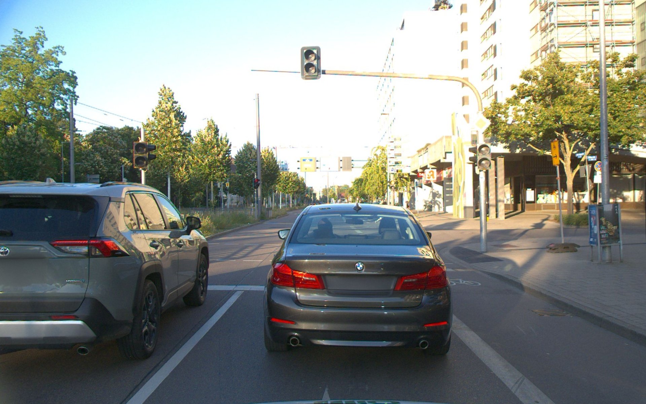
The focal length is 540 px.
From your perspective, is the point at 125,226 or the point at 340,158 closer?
the point at 125,226

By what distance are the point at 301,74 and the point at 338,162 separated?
2295 inches

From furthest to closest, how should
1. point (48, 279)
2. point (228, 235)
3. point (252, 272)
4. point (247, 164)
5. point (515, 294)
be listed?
point (247, 164) > point (228, 235) > point (252, 272) > point (515, 294) > point (48, 279)

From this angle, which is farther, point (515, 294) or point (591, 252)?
point (591, 252)

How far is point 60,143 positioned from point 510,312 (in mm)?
67664

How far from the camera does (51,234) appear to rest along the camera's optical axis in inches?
176

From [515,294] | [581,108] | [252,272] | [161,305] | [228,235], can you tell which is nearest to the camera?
[161,305]

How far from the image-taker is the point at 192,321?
22.7ft

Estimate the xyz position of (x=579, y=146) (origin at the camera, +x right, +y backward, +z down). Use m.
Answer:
(16.86, -36.42, -3.35)

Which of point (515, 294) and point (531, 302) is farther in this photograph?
point (515, 294)

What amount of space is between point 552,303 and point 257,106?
3867cm

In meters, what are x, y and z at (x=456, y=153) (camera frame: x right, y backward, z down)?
(10.44, -44.36, -3.51)

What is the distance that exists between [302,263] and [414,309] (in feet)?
3.31

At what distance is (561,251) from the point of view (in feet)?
48.8

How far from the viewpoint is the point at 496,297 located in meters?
8.95

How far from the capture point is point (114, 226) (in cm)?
468

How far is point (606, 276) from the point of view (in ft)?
32.2

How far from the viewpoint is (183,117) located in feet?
87.1

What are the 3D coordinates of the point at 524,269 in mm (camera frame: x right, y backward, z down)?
(4125, -11422, 1423)

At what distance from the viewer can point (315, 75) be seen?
1660 centimetres

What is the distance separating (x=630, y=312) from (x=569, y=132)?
91.3 ft

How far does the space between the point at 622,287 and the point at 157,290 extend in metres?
7.27

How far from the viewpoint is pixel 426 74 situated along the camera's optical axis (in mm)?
16442
